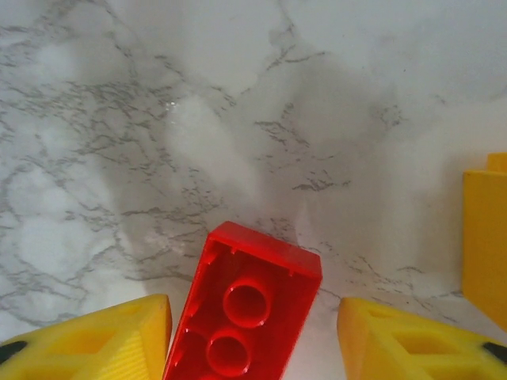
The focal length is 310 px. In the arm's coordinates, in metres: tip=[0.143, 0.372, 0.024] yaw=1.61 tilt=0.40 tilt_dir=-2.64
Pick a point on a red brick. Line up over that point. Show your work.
Red brick: at (253, 309)
Going straight down, the gripper lands at: (255, 312)
Error right in the picture ~ 0.002 m
Error up in the picture ~ 0.005 m
Picture right, in the arm's axes = (cos(yaw), sin(yaw)) = (cos(1.61), sin(1.61)) = (-0.039, 0.999)
Picture up, in the arm's axes = (-sin(yaw), cos(yaw)) = (-0.999, -0.039)
Move = error right * picture right + error up * picture up = 0.002 * (-0.039, 0.999) + 0.005 * (-0.999, -0.039) = (-0.005, 0.002) m
New position = tip + move = (0.143, 0.372) + (-0.005, 0.002) = (0.138, 0.374) m
Distance to move = sqrt((-0.005)**2 + 0.002**2) = 0.005 m
Lined up to begin with (within 0.02 m)? 0.005 < 0.02, so yes
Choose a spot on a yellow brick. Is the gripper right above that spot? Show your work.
Yellow brick: at (485, 238)
Going straight down, the gripper lands at: (255, 312)
Error right in the picture ~ 0.061 m
Error up in the picture ~ 0.025 m
Picture right, in the arm's axes = (cos(yaw), sin(yaw)) = (cos(1.61), sin(1.61)) = (-0.039, 0.999)
Picture up, in the arm's axes = (-sin(yaw), cos(yaw)) = (-0.999, -0.039)
Move = error right * picture right + error up * picture up = 0.061 * (-0.039, 0.999) + 0.025 * (-0.999, -0.039) = (-0.027, 0.060) m
New position = tip + move = (0.143, 0.372) + (-0.027, 0.060) = (0.116, 0.432) m
Distance to move = sqrt((-0.027)**2 + 0.060**2) = 0.066 m
Lined up (within 0.02 m)? 0.066 >= 0.02, so no
